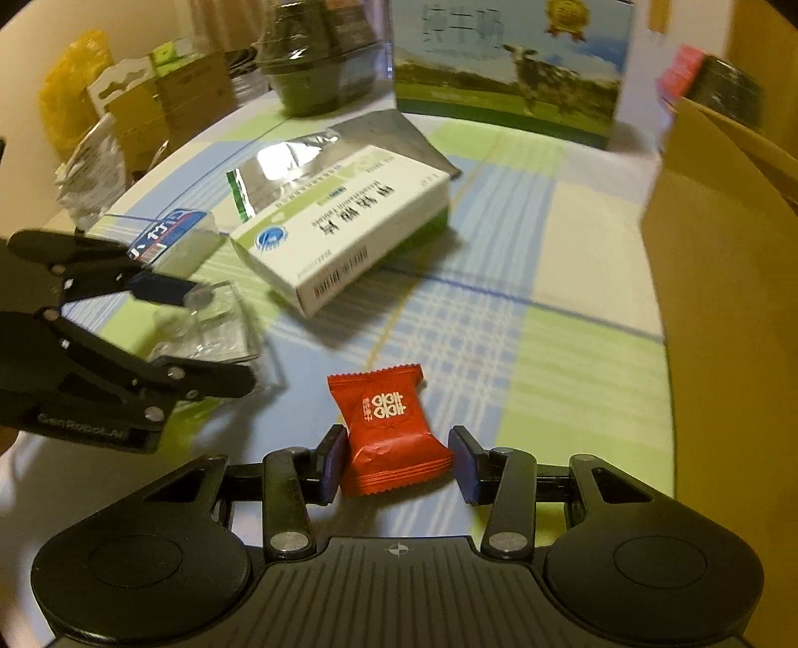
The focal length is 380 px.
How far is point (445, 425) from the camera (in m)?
0.180
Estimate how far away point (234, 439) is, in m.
0.178
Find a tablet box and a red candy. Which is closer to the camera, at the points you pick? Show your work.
Tablet box: at (344, 235), depth: about 18.7 cm
Red candy: at (392, 429), depth: about 13.6 cm
Comparison: 13.6 < 18.7
Answer: red candy
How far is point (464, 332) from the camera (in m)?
0.212
